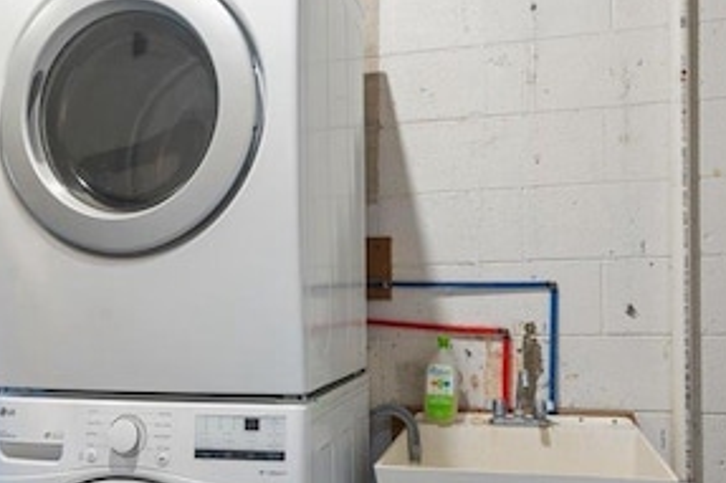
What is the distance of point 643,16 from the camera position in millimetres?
2050

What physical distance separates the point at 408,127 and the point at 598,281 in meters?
0.66

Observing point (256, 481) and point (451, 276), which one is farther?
point (451, 276)

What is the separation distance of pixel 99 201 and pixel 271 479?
2.07ft

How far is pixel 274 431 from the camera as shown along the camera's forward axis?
1.26 meters

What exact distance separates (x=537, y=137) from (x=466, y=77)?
25cm

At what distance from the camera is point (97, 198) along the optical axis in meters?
1.41

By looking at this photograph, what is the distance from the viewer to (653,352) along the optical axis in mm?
1969

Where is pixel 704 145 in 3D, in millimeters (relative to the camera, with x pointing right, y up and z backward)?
(845, 233, -2000)

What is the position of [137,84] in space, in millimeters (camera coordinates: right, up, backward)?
(-449, 307, -1441)

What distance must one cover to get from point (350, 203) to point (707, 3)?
106 centimetres

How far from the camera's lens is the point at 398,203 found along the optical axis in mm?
2115

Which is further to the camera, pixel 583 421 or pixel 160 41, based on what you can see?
pixel 583 421

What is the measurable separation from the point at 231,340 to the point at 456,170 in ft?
3.30

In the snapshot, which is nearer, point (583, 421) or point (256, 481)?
point (256, 481)

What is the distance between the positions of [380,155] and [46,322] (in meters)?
1.09

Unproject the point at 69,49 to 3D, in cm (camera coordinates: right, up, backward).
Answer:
(-57, 37, -140)

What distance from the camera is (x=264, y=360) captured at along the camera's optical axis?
1291 mm

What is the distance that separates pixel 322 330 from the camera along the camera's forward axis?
1.43m

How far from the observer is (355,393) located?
1.73 metres

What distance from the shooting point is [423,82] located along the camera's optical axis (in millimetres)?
2126
